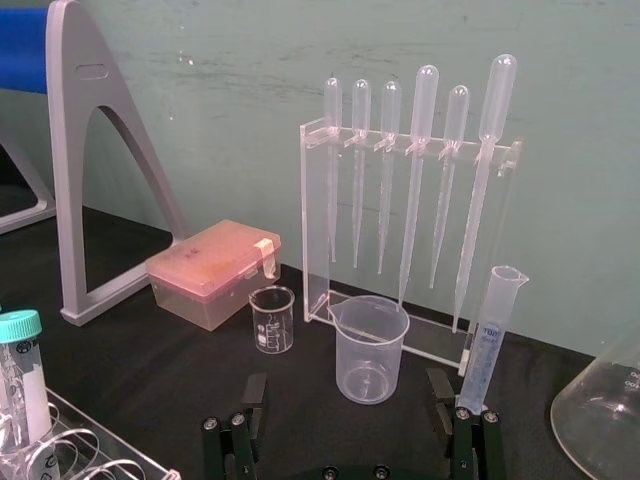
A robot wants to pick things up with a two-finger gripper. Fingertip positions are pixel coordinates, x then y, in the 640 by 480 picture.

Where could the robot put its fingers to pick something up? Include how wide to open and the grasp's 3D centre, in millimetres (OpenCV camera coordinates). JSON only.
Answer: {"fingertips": [[244, 304], [303, 348]], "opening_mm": 84, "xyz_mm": [-47, 71, 356]}

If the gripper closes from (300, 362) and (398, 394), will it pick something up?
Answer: No

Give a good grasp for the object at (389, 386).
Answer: [[314, 340], [419, 352]]

